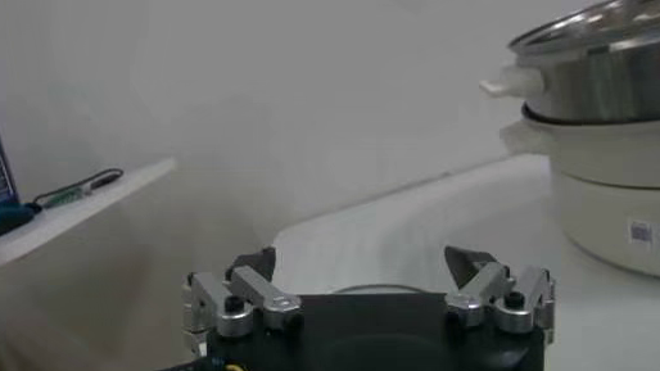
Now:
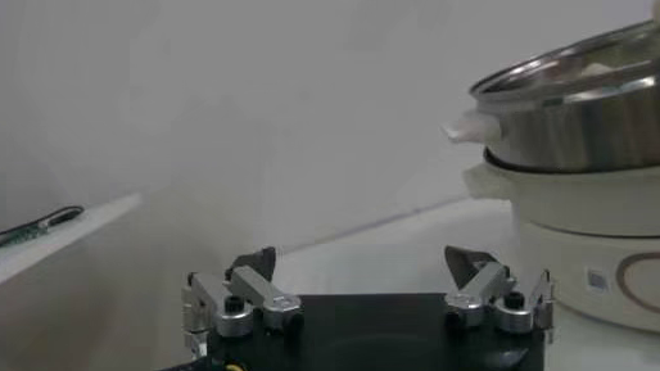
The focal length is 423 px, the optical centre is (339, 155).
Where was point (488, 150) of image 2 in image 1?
[527, 107]
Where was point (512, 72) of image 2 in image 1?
[554, 27]
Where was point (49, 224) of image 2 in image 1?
[91, 186]
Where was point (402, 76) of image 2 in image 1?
[433, 37]
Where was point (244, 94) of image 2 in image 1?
[273, 58]
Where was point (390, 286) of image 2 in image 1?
[423, 245]
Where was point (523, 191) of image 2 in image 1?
[563, 146]
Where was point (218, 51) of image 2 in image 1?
[247, 15]
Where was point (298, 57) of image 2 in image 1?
[327, 19]
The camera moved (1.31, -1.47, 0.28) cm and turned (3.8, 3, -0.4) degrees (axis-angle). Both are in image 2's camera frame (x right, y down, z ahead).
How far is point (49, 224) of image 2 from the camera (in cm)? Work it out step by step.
Match in image 1: (91, 186)
Lens distortion: small
Corrected for the turn = (91, 186) rotated by (-3.8, -3, 0.4) degrees = (58, 214)
Disparity in y = 214 - 224 = -10 px
Pixels from centre = 214 - 155 = 59 px
Depth = (focal length * move down - pixels from centre * move ahead) / disparity = (423 * (-1.47) - 59 * 0.28) / (-10) = (-621.81 - 16.52) / (-10) = -638.33 / (-10) = 63.8 cm
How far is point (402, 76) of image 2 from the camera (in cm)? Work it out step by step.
Match in image 1: (433, 37)
Lens distortion: small
Corrected for the turn = (433, 37) rotated by (-3.8, -3, 0.4) degrees = (409, 68)
Disparity in y = 68 - 76 = -8 px, too small to triangulate
Depth by eye: about 72.8 cm
